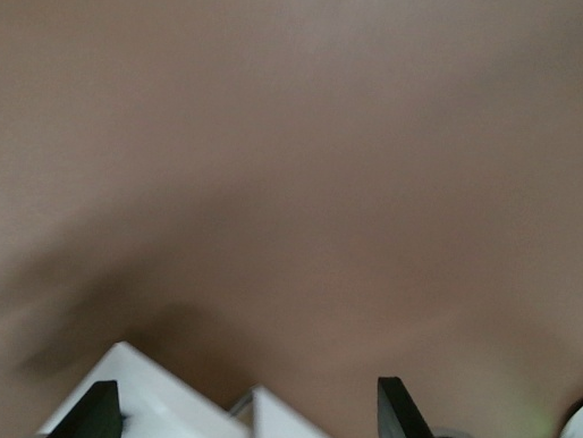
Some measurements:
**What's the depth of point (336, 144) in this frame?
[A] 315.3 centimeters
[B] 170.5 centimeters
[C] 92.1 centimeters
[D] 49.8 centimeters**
D

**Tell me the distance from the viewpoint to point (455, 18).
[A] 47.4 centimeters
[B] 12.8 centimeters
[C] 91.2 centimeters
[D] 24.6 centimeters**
A

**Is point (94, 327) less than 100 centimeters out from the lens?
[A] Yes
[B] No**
A

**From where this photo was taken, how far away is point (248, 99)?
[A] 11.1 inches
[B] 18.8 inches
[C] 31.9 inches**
B

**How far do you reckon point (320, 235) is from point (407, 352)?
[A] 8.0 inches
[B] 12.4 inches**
A

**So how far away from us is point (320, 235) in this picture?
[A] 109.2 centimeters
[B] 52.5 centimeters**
B

